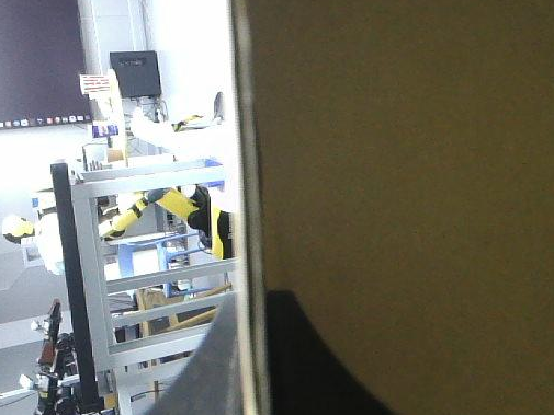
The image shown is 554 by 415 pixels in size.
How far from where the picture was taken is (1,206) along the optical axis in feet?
16.037

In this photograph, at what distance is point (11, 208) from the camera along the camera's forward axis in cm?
491.4

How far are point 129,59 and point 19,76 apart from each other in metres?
0.971

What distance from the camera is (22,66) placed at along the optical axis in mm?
4708

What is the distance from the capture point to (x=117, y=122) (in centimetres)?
361.8

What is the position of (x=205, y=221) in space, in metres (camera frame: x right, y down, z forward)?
(-0.510, 0.102, 3.860)

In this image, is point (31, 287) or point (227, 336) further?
point (31, 287)

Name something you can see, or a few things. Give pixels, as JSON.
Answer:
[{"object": "board", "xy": [434, 151]}]

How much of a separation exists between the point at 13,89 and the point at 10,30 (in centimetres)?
50.7

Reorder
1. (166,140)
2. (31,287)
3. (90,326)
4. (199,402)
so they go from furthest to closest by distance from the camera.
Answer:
(31,287)
(166,140)
(90,326)
(199,402)

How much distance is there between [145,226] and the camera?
4.923 m

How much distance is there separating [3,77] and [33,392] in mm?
3770

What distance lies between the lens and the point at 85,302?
166.0cm

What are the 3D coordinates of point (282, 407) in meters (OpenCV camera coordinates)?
(0.001, 0.027, 0.075)

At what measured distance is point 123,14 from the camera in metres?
4.921

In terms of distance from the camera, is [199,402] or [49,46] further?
[49,46]

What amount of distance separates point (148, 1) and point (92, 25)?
0.556m

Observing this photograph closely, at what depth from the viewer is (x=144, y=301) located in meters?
3.879
